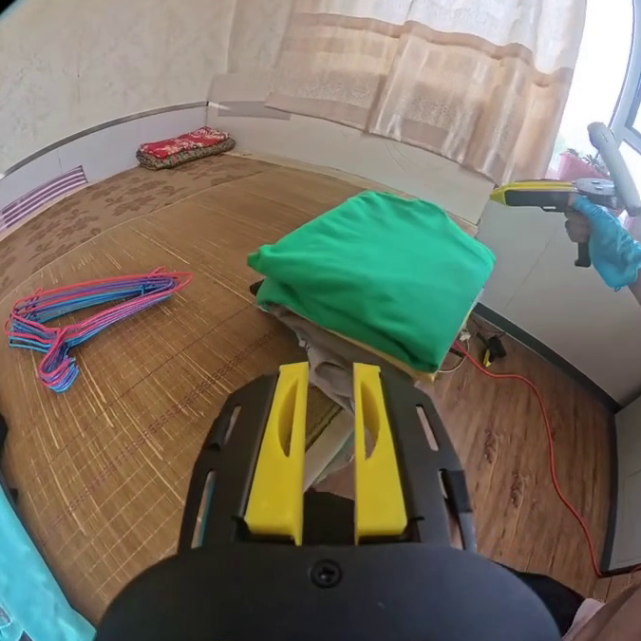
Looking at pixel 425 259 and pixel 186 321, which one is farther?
pixel 186 321

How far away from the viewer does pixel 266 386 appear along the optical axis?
0.101 metres

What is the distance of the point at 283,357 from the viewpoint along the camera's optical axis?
45.9cm

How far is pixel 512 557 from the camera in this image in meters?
0.570

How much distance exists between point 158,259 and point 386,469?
2.527 feet

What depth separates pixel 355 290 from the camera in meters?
0.272

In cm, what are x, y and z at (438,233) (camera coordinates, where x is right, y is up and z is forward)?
(18.7, 14.6, 40.2)

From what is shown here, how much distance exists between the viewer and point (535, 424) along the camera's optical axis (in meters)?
0.994

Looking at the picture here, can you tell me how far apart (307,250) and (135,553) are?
0.443 meters

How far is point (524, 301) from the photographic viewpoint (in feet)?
4.203

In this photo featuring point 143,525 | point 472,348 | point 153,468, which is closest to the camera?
point 143,525

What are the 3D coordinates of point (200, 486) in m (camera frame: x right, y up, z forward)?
(-0.036, -0.046, 0.063)

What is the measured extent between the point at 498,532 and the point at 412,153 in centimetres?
164.6

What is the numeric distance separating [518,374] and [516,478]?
61.4 cm

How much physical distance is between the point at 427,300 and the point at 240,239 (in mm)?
621

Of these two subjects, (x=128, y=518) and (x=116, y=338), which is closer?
(x=128, y=518)

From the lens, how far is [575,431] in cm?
96.8

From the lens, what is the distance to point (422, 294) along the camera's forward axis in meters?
0.271

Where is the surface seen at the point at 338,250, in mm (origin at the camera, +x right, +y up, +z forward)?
(21, 86, 327)

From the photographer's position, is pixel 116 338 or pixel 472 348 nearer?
pixel 116 338

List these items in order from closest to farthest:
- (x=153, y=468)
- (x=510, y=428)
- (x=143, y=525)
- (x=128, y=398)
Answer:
(x=143, y=525)
(x=153, y=468)
(x=128, y=398)
(x=510, y=428)

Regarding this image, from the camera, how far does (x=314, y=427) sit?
1.205 ft

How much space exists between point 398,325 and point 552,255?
143.8 centimetres
